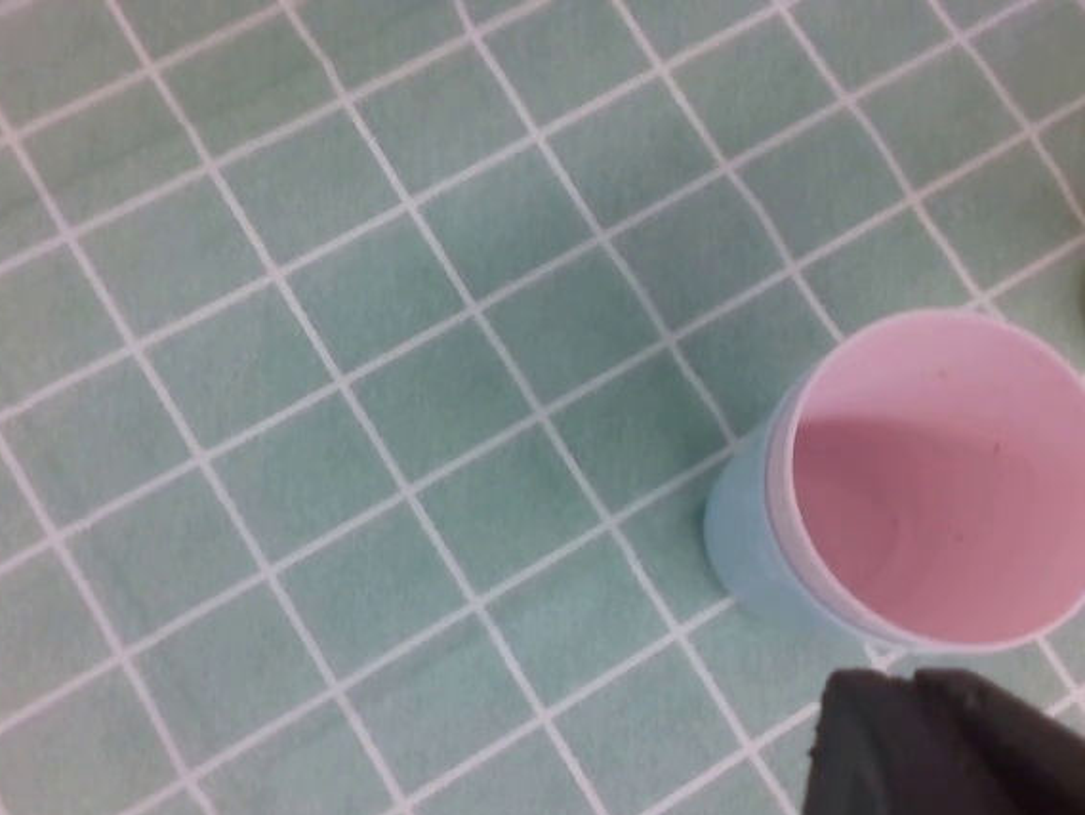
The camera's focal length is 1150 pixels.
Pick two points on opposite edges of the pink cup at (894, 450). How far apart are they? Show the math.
Actual size ≈ 7.0 cm
Edge pixels: (894, 315), (894, 646)
Apparent size = 646 - 315 = 331 px
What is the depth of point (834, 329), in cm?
33.8
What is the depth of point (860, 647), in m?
0.320
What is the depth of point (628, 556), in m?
0.324
